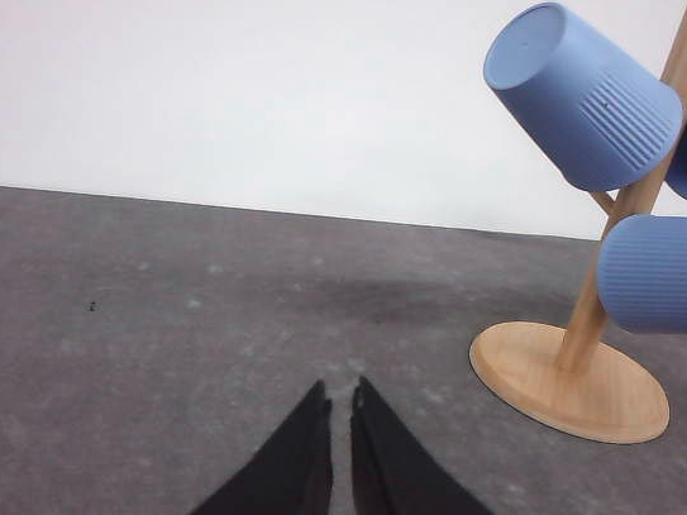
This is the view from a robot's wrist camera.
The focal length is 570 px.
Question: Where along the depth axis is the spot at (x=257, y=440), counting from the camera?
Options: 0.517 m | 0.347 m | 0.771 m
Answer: 0.347 m

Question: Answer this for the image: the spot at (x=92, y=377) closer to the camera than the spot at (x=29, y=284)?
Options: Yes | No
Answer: Yes

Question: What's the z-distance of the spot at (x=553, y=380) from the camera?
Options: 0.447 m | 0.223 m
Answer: 0.447 m

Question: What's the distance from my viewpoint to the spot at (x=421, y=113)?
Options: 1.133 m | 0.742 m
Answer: 0.742 m

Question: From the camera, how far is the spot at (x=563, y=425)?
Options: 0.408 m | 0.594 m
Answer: 0.408 m

